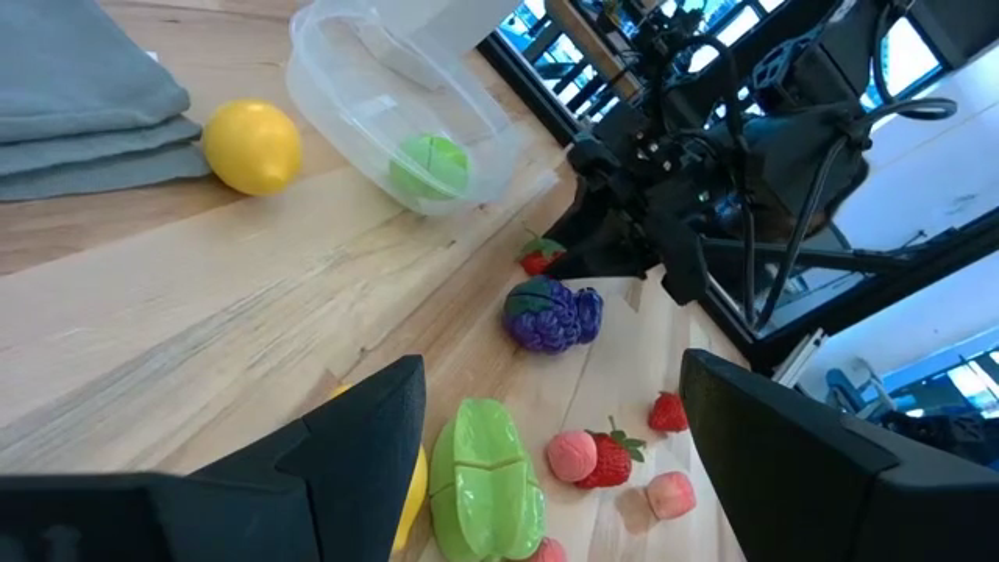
**Question:** How far should I advance the hand so its fingertips are level with the red strawberry located at <618, 450>? (Unit: metres) Roughly is fine.
**Answer:** Roughly 0.16 meters.

**Question:** How far should I advance the hand so its fingertips are level with the yellow toy lemon located at <252, 141>? (Unit: metres) Roughly is fine.
**Answer:** Roughly 0.14 meters.

**Question:** Test item: indicate whether the red strawberry located at <618, 450> is located left or right of the gripper.
**Answer:** That's right.

**Question:** so is the yellow toy lemon located at <252, 141> left of the tool tip or what
Write 1 for yes and 0 for no.
**Answer:** 1

**Question:** Would you say the end effector should go up or down, in its camera view, to point directly at the red strawberry located at <618, 450>?
**Answer:** It's down.

